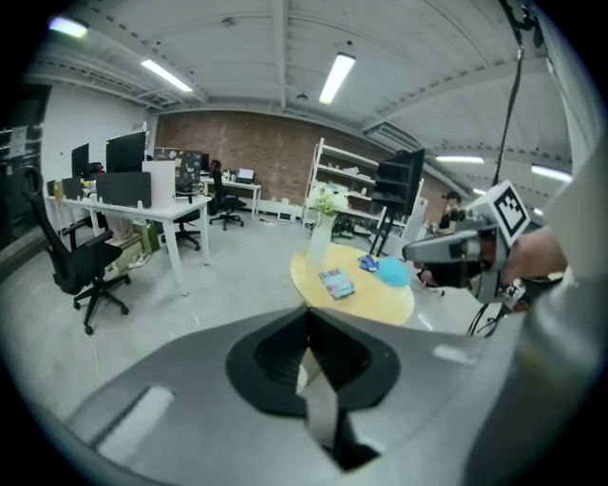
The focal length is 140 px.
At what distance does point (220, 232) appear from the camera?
2223mm

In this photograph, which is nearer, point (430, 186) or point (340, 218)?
point (340, 218)

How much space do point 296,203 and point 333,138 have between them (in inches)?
78.71

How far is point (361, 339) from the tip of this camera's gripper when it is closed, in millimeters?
57

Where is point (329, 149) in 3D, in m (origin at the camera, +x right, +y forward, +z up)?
(0.517, 2.800, 1.900)

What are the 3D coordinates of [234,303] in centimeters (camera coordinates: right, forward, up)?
(-61.9, 110.8, -57.9)

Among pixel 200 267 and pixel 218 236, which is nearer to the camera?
pixel 200 267

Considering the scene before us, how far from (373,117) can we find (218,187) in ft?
11.690

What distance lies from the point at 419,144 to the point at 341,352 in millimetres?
4556

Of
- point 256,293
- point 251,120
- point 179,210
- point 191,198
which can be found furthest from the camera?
point 251,120

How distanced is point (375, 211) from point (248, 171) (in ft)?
11.363

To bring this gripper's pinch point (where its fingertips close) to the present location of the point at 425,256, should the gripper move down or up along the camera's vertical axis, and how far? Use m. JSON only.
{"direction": "up", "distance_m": 0.027}

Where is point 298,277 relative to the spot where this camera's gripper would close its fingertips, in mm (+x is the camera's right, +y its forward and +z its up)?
(-33, 437, -106)

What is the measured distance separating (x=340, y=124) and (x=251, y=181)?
2.640 meters

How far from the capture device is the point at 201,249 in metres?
1.668

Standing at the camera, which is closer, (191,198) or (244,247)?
(191,198)

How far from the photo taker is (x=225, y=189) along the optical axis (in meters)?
2.233

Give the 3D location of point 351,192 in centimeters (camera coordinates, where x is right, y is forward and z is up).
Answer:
(110.5, 321.9, 106.4)

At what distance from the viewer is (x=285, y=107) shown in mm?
2678

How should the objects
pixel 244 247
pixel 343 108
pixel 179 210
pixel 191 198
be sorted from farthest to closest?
pixel 343 108 > pixel 244 247 > pixel 191 198 > pixel 179 210

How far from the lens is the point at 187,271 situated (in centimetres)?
125.3

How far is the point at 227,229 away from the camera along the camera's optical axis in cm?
238.1

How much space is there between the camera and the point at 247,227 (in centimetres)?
266.2

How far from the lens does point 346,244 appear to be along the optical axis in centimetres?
293.0

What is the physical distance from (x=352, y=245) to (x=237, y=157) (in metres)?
3.447

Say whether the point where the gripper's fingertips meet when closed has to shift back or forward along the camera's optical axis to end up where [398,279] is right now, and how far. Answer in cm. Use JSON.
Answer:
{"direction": "forward", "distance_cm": 48.5}

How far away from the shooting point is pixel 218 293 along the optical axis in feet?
3.740
